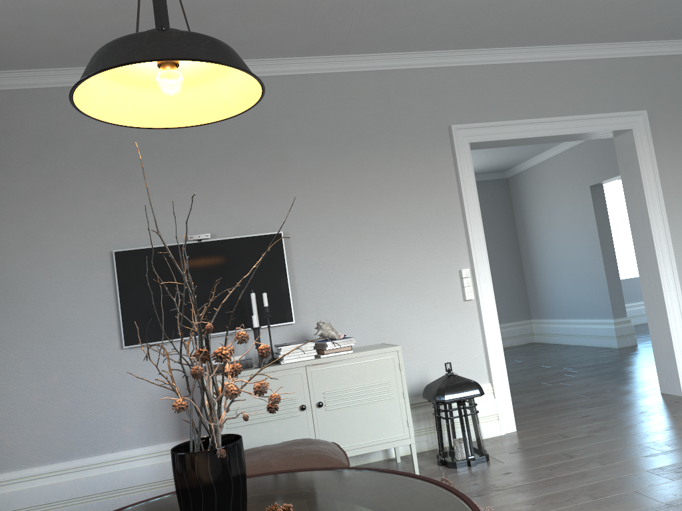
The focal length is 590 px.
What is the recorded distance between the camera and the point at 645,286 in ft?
15.3

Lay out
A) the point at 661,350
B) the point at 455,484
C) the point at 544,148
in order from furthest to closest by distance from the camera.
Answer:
the point at 544,148, the point at 661,350, the point at 455,484

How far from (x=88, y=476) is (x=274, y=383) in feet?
4.20

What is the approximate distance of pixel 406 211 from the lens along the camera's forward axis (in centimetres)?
413

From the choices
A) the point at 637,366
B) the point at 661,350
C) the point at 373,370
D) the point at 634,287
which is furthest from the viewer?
the point at 634,287

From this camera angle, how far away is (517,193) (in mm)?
9300

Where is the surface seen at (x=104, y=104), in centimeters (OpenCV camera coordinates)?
(-67, -42, 167)

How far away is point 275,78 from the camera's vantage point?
159 inches

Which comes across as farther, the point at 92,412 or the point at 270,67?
the point at 270,67

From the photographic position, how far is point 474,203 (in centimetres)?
423

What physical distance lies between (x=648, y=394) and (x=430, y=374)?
6.33 feet

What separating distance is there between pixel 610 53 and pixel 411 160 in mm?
1882

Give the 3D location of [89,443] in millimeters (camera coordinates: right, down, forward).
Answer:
(-1507, 1151, 3540)

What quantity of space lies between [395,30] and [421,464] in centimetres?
275

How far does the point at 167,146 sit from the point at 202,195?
0.39 metres

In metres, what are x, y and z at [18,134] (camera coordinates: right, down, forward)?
(-1.99, -0.72, 3.65)

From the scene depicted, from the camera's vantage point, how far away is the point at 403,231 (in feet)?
13.5

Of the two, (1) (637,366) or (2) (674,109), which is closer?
(2) (674,109)

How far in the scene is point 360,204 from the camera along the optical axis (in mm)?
4067

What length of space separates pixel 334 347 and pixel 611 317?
532cm

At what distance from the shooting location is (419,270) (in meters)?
4.11

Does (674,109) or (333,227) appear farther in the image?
(674,109)

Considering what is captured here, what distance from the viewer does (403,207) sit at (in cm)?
413
